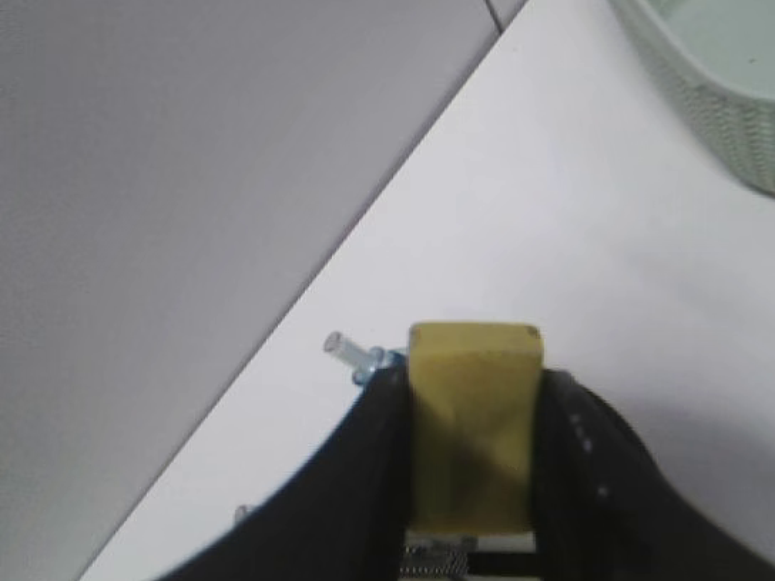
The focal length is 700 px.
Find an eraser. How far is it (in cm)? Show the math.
Location: (470, 437)
Edge pixels: (475, 322), (475, 536)
Span in the image = 536 - 322 = 214 px
Real span: about 3.4 cm
Distance from the camera = focal length * real span / span in the image = 700 * 3.4 / 214 = 11.1 cm
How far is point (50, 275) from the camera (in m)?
0.24
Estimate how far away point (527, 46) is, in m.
0.35
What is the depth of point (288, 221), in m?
0.31
